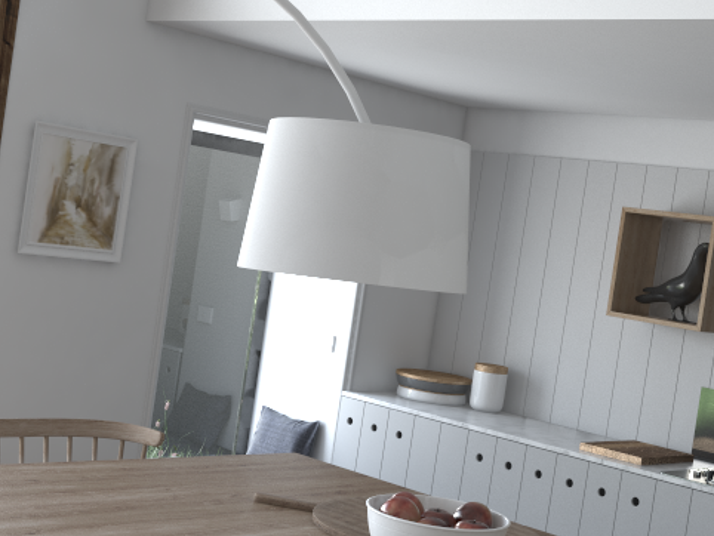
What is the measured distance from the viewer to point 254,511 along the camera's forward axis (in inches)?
131

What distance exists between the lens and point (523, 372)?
5971 millimetres

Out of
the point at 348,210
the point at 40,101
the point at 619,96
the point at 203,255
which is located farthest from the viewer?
the point at 203,255

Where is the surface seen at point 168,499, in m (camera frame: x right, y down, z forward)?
(-0.47, 0.58, 3.32)

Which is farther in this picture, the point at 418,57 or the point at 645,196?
the point at 645,196

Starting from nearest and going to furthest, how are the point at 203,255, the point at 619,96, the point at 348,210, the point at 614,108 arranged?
the point at 348,210 → the point at 619,96 → the point at 614,108 → the point at 203,255

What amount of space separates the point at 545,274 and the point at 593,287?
0.27 metres

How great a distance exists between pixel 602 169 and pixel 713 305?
0.95 meters

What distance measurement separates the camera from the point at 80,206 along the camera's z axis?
4.86 metres

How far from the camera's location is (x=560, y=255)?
588cm

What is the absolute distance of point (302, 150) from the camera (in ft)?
7.89

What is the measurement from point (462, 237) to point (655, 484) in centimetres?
263

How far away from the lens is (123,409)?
513 cm

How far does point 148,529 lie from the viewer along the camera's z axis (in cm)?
300

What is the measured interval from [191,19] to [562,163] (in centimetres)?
194

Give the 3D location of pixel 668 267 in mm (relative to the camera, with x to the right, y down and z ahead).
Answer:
(1322, -3, 5484)

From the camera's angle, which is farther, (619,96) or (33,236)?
(619,96)

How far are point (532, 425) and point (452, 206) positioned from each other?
3.38m

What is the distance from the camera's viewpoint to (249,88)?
5.38 m

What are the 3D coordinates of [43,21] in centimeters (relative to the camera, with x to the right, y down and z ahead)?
(-110, -87, 469)

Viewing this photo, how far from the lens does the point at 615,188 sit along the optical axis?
570 cm

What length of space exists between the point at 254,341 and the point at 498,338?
119cm
